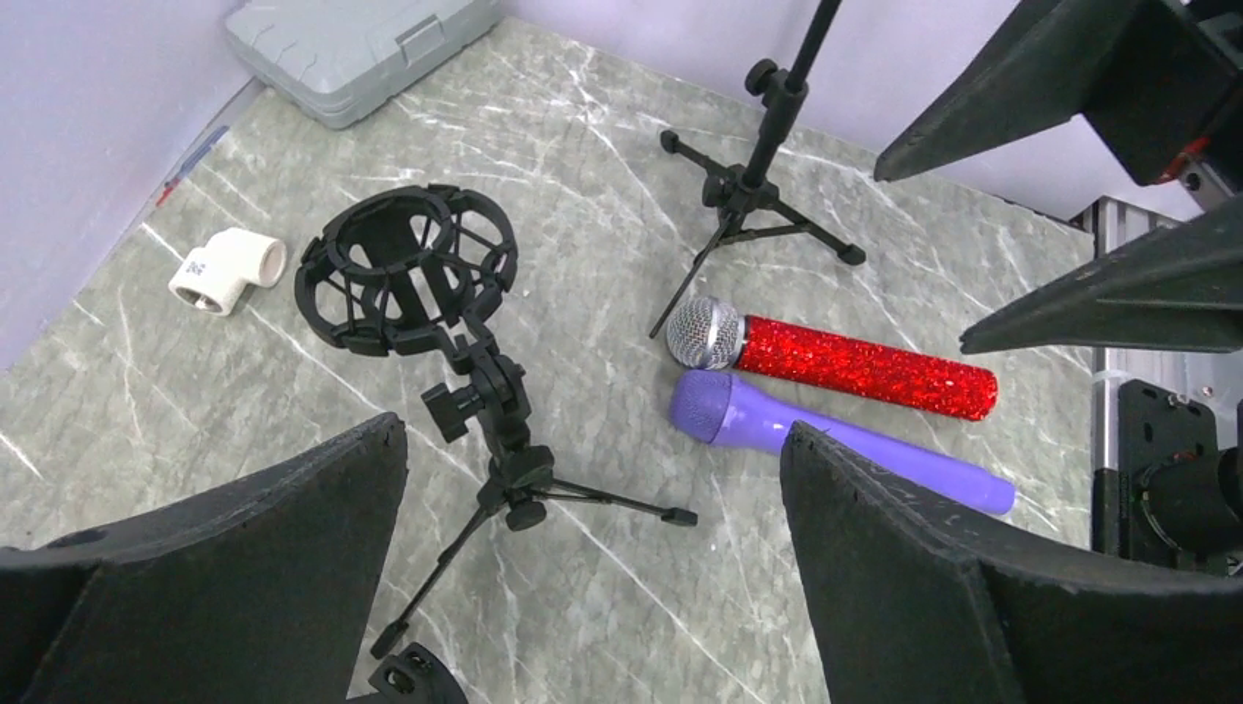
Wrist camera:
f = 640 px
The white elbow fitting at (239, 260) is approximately 3.8 centimeters in width.
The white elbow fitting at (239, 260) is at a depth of 41.2 centimeters.
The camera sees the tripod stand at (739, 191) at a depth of 43.6 centimeters.
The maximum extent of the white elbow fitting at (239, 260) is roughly 7.0 centimeters.
